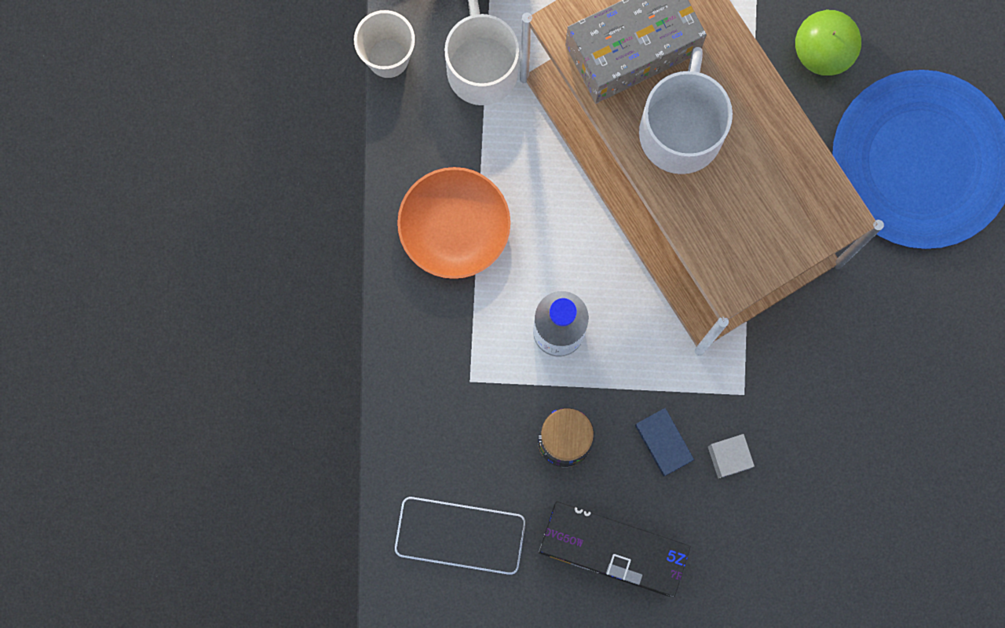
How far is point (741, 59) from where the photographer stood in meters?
2.103

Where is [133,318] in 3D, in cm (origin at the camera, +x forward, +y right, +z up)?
(298.7, -56.7, -0.7)

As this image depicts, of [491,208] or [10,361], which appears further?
[10,361]

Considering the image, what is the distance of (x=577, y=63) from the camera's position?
6.838ft

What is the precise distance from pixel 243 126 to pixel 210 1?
0.210 metres

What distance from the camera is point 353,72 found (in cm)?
304.2

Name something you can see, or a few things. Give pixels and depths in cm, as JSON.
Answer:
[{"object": "mug", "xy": [481, 58], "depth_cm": 236.0}, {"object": "cup", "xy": [385, 42], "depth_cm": 236.3}]

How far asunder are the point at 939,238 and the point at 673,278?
32.2cm

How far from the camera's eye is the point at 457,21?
2371 mm

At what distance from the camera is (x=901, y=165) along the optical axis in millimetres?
2342

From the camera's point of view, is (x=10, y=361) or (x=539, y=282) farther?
(x=10, y=361)

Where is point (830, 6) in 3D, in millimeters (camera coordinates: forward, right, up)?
(2374, 401, 376)

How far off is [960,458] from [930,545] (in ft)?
0.357

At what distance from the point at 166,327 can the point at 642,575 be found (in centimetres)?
108.0

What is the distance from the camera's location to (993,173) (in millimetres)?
2332

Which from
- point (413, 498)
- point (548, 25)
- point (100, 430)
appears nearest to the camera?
point (548, 25)

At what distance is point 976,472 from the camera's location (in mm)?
2293

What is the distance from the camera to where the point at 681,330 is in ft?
7.601
